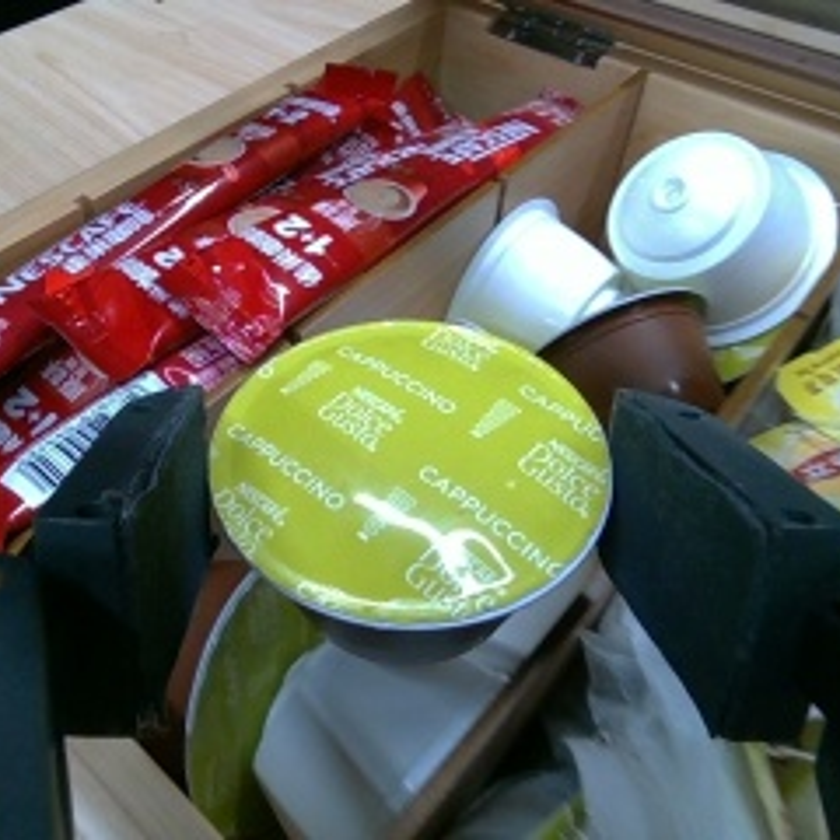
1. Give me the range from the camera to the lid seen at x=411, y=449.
8.7cm or so.
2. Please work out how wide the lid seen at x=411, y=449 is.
It measures about 4.5cm.
